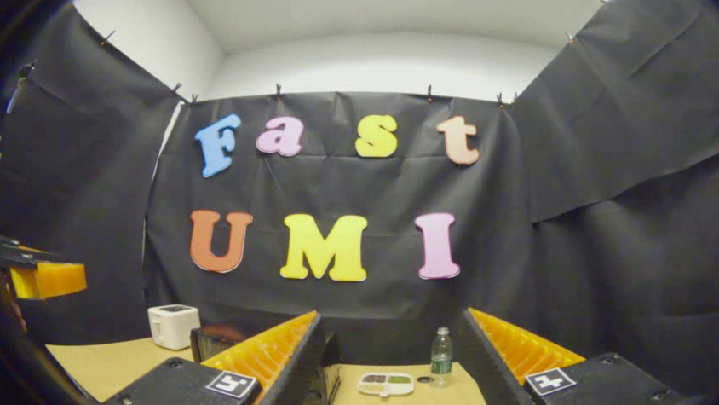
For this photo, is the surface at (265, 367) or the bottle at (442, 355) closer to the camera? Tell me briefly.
Going with the surface at (265, 367).
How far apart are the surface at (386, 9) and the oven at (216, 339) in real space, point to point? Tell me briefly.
Approximately 302.0 cm.
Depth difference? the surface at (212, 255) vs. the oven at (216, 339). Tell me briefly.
56.2 cm behind.
